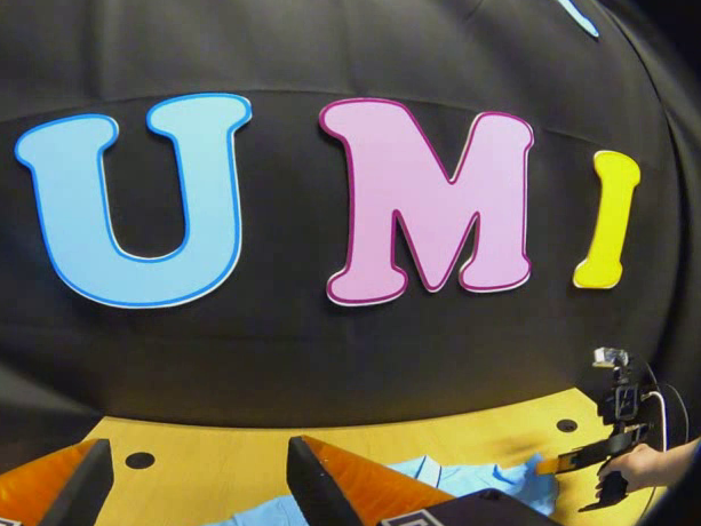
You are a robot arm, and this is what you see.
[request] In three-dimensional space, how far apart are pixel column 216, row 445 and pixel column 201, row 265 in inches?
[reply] 15.5 in
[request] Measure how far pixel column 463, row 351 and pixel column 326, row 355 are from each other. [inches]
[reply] 9.9 in
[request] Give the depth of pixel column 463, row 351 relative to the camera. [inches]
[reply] 24.5 in
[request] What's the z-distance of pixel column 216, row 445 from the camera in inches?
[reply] 22.5 in
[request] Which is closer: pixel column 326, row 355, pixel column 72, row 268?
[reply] pixel column 72, row 268
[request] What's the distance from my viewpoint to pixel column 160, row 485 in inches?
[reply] 17.0 in
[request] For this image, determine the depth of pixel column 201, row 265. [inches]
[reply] 18.2 in
